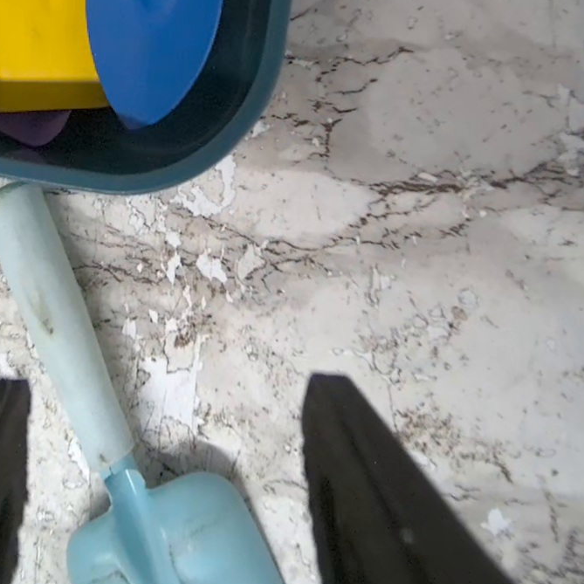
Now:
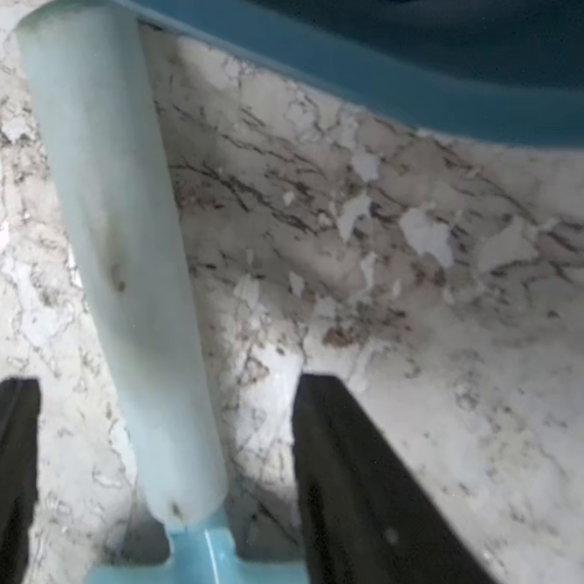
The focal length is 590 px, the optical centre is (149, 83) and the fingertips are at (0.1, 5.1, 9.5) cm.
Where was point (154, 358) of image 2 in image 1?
[75, 369]
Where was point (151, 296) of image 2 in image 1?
[69, 334]
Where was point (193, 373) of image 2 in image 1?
[99, 375]
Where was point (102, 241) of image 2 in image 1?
[37, 309]
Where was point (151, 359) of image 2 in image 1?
[73, 370]
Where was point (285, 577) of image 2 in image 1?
[174, 488]
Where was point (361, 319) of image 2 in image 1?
[190, 325]
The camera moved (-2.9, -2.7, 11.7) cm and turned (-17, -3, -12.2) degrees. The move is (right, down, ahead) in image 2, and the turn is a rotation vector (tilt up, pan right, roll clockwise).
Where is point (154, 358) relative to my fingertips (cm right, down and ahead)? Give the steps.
Same point in image 1: (75, 369)
Lens distortion: small
Without the rotation = (75, 369) rotated by (17, 3, 12.2) degrees = (75, 159)
Shift in y = 159 − 358 = -199 px
Pixels from centre = 159 − 83 = 76 px
Depth = (focal length × move down − pixels from centre × move ahead) ÷ shift = (590 × (-2.7) − 76 × 11.7) ÷ (-199) = (-1593 − 889.2) ÷ (-199) = -2482.2 ÷ (-199) = 12.5 cm
Right of the camera ≈ 0.1 cm
Down from the camera ≈ 5.4 cm
From the fingertips = (right, down, depth) − fingertips = (0.1, 5.4, 12.5) − (0.1, 5.1, 9.5) = (0.0, 0.3, 3.0) cm
If I closed now, would that point be between the fingertips? no
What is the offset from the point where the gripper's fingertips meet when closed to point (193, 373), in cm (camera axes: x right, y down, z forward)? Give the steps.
Same point in image 1: (99, 375)
Lens distortion: small
Without the rotation = (99, 375) rotated by (17, 3, 12.2) degrees = (96, 168)
Shift in y = 168 − 373 = -205 px
Pixels from centre = 168 − 83 = 85 px
Depth = (focal length × move down − pixels from centre × move ahead) ÷ shift = (590 × (-2.7) − 85 × 11.7) ÷ (-205) = (-1593 − 994.5) ÷ (-205) = -2587.5 ÷ (-205) = 12.6 cm
Right of the camera ≈ 0.9 cm
Down from the camera ≈ 5.8 cm
From the fingertips = (right, down, depth) − fingertips = (0.9, 5.8, 12.6) − (0.1, 5.1, 9.5) = (0.8, 0.7, 3.1) cm
If I closed now, would that point be between the fingertips? no
